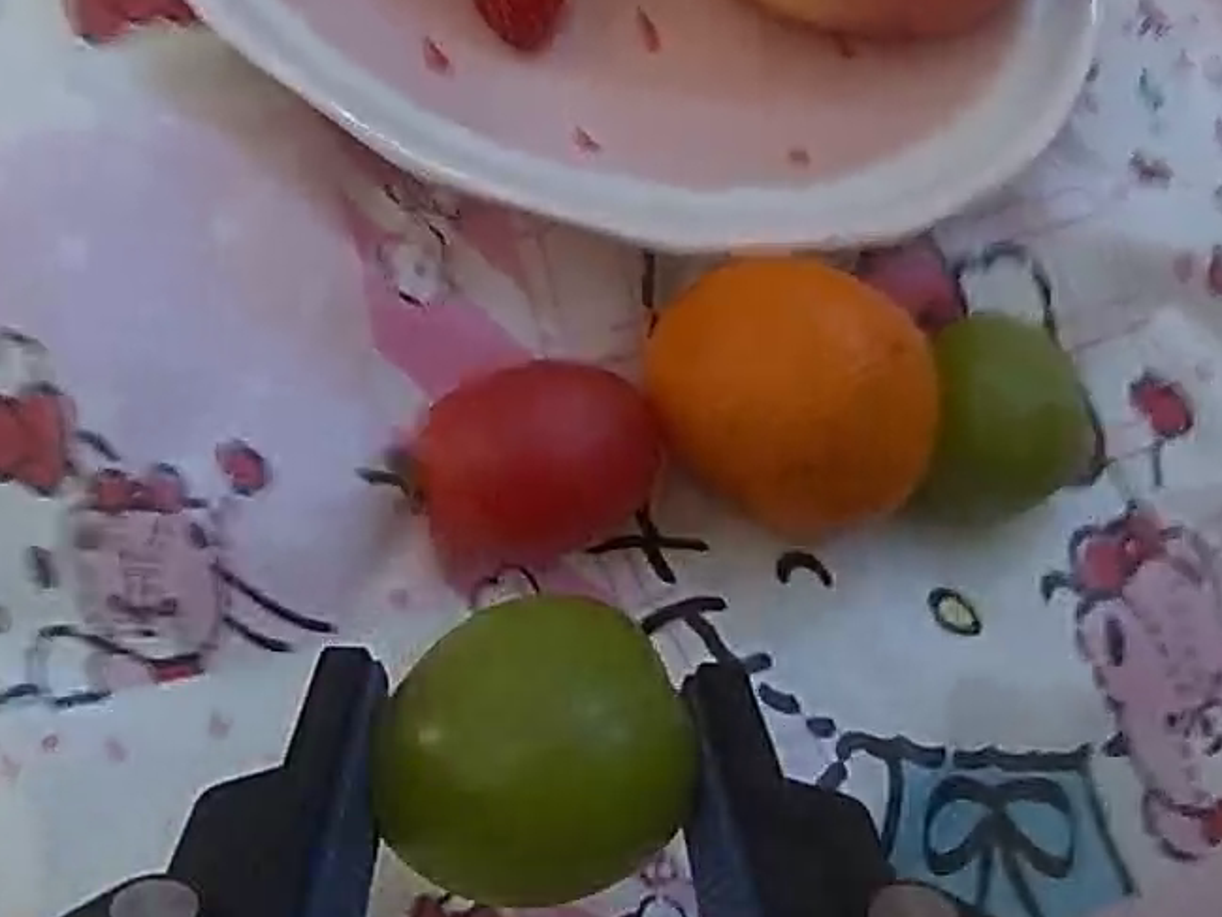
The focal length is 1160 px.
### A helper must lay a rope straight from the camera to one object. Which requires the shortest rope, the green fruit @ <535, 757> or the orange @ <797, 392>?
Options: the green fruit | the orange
the green fruit

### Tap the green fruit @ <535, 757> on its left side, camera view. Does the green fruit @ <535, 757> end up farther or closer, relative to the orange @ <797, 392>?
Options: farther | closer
closer

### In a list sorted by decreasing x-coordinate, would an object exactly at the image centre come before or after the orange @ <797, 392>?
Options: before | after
after

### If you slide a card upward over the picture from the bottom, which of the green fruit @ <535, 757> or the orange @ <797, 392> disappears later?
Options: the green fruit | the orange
the orange

